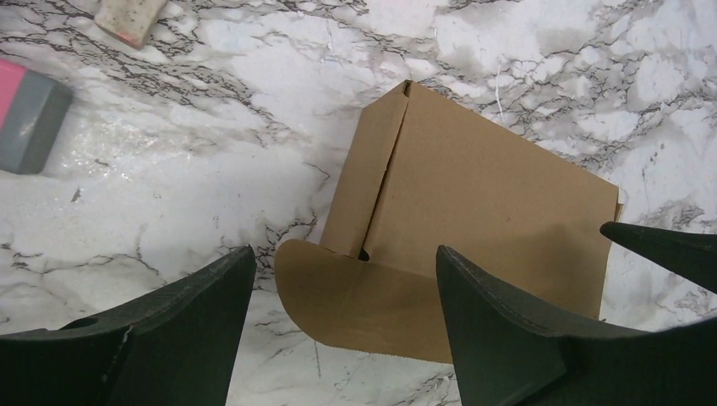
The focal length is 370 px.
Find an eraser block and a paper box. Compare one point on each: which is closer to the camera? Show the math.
Eraser block: at (35, 97), depth ≈ 15.0 cm
Paper box: at (451, 183), depth ≈ 18.8 cm
Compare the depths: 15.0 < 18.8
Closer: eraser block
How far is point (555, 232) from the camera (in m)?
0.22
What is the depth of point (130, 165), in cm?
18.2
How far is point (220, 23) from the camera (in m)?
0.19
